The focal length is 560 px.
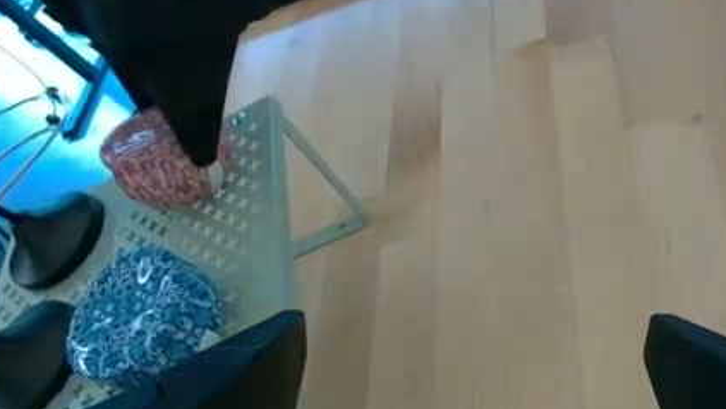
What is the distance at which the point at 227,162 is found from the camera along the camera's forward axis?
1.118ft

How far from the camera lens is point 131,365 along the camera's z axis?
0.23m

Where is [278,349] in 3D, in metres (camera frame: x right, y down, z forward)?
(-0.014, 0.024, 0.092)

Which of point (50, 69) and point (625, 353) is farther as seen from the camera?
point (50, 69)

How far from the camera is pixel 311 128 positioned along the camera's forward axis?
0.55 m

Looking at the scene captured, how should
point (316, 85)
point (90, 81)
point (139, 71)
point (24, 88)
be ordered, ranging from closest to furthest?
point (139, 71) → point (316, 85) → point (90, 81) → point (24, 88)

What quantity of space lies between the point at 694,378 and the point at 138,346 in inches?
8.28

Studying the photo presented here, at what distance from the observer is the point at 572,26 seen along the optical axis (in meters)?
0.46

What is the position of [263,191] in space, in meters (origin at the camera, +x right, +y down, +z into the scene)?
(-0.053, -0.007, 0.311)

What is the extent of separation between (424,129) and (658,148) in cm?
19.0

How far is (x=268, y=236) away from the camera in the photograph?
29.0 cm

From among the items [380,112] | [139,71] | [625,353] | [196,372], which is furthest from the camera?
[380,112]

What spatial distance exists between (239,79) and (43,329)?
413 millimetres

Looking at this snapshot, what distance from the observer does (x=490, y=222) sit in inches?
15.55

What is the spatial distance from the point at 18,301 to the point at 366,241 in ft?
0.76

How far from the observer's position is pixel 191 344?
0.24 m

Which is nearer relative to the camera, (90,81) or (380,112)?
(380,112)

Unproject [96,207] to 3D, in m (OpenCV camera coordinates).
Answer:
(-0.167, 0.002, 0.370)

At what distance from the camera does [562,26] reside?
46.6 centimetres

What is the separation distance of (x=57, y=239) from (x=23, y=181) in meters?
2.88

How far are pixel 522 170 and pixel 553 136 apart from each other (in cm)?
3.6

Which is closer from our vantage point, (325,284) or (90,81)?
(325,284)

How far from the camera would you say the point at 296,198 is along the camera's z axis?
509mm
